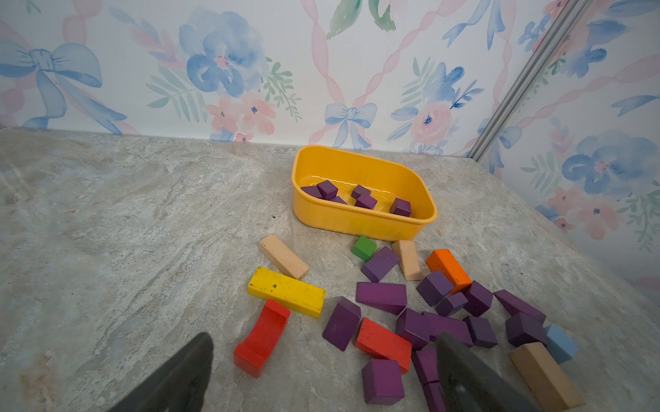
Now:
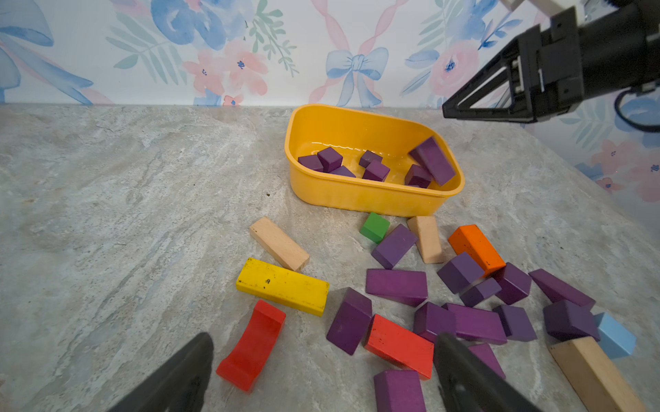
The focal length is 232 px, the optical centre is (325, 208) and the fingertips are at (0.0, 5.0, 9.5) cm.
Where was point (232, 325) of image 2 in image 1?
[243, 322]
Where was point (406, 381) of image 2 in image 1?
[387, 368]
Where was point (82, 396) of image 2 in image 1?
[117, 372]
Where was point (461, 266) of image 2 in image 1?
[435, 282]
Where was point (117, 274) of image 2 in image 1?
[146, 275]
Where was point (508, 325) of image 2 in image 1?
[474, 333]
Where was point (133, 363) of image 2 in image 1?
[159, 348]
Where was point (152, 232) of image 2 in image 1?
[175, 242]
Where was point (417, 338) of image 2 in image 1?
[398, 337]
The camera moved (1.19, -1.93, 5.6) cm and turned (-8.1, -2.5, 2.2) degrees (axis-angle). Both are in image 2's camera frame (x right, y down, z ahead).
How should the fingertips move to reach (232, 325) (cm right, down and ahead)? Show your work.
In image 1: (243, 322)
Lens distortion: small
With the camera's turn undone = (243, 322) rotated by (8.1, 2.5, -2.2) degrees = (262, 285)
Disparity in y = 285 - 325 = -40 px
Pixels from centre = 285 - 208 = 77 px
Depth = (focal length * move down - pixels from centre * move ahead) / disparity = (232 * (-1.93) - 77 * 5.6) / (-40) = (-447.76 - 431.2) / (-40) = -878.96 / (-40) = 22.0 cm
Right of the camera ≈ -8.8 cm
Down from the camera ≈ 10.4 cm
Offset = (right, down, depth) - fingertips = (-8.8, 10.4, 22.0) - (0.0, 5.0, 9.5) = (-8.8, 5.4, 12.5) cm
Between the fingers? no
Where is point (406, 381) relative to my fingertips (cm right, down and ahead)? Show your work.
In image 1: (387, 368)
Lens distortion: small
With the camera's turn undone = (387, 368) rotated by (8.1, 2.5, -2.2) degrees = (398, 323)
Disparity in y = 323 - 381 = -58 px
Pixels from centre = 323 - 208 = 115 px
Depth = (focal length * move down - pixels from centre * move ahead) / disparity = (232 * (-1.93) - 115 * 5.6) / (-58) = (-447.76 - 644) / (-58) = -1091.76 / (-58) = 18.8 cm
Right of the camera ≈ 6.6 cm
Down from the camera ≈ 13.1 cm
Offset = (right, down, depth) - fingertips = (6.6, 13.1, 18.8) - (0.0, 5.0, 9.5) = (6.6, 8.1, 9.3) cm
Between the fingers? no
